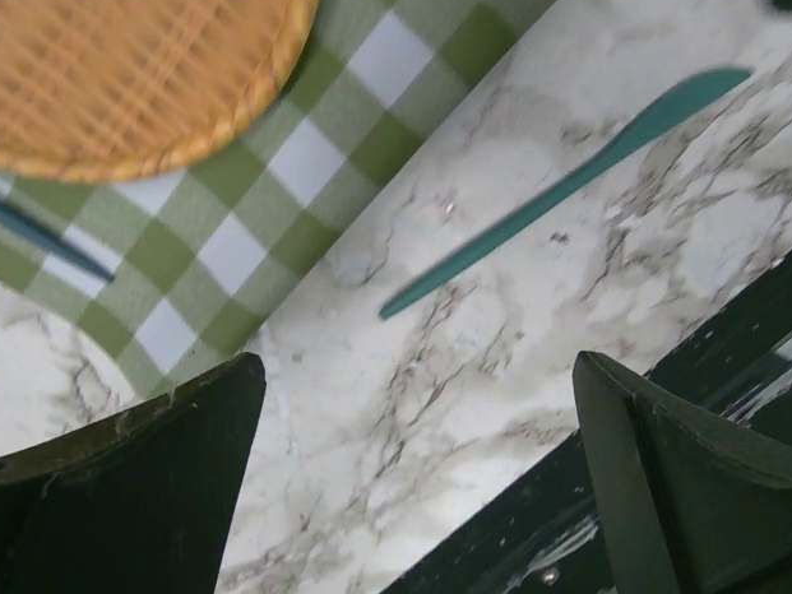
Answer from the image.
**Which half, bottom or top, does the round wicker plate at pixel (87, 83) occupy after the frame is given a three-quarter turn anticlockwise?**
top

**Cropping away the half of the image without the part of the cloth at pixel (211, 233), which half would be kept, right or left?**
left

